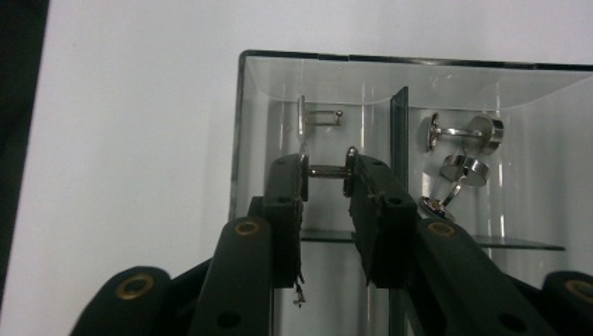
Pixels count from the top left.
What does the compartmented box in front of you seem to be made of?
It seems to be made of clear, transparent plastic.
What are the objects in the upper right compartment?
They are two small, shiny metal pieces that look like cufflinks, each with a short post joining its two ends.
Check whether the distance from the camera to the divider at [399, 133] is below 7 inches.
yes
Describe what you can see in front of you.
A clear box with several compartments sits on a plain white surface, with small silvery metal pieces that look like cufflinks inside it. My dark gripper reaches in from the bottom of the view, with its two fingers on either side of one of the pieces.
